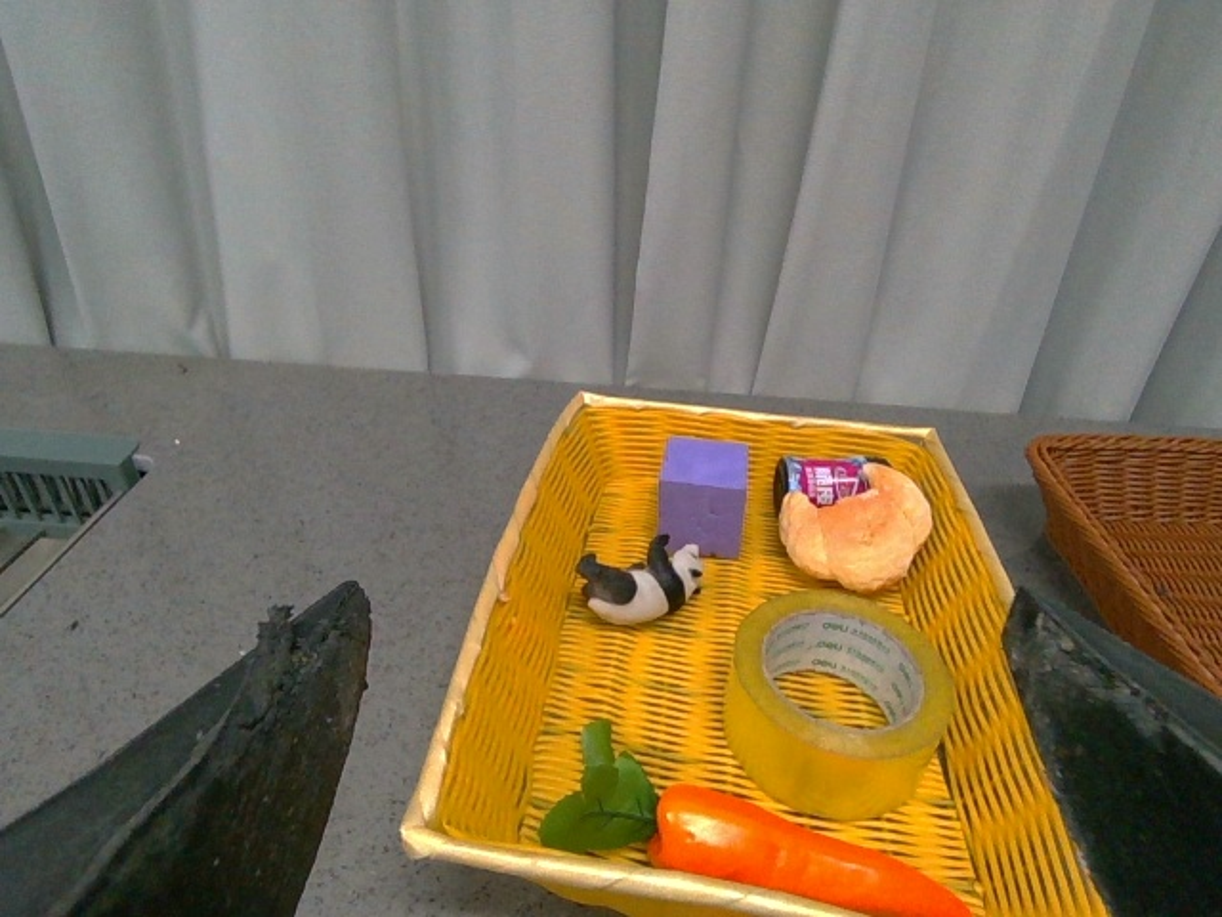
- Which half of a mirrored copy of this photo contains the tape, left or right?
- left
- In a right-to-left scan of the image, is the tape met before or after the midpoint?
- before
